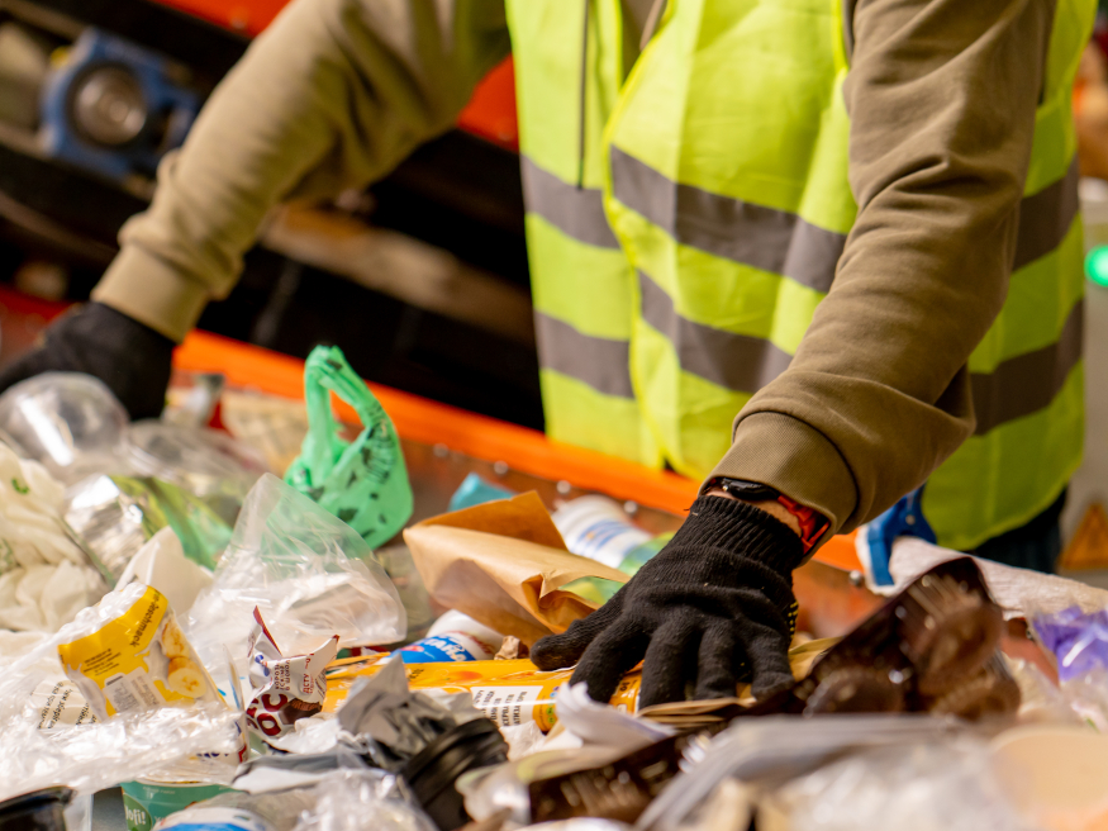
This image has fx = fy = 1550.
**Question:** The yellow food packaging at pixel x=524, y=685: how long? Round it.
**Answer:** Tip to tip, the yellow food packaging at pixel x=524, y=685 measures about 0.26 meters.

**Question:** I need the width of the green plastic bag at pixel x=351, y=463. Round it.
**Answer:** From the image, the width of the green plastic bag at pixel x=351, y=463 is estimated at 0.08 meters.

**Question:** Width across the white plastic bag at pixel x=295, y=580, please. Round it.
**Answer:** In reality, the white plastic bag at pixel x=295, y=580 is 0.11 meters wide.

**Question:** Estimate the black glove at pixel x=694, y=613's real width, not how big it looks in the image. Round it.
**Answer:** The black glove at pixel x=694, y=613 is approximately 0.09 meters in width.

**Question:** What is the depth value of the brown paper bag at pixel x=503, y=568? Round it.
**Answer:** The brown paper bag at pixel x=503, y=568 lies at roughly 0.94 meters from the camera.

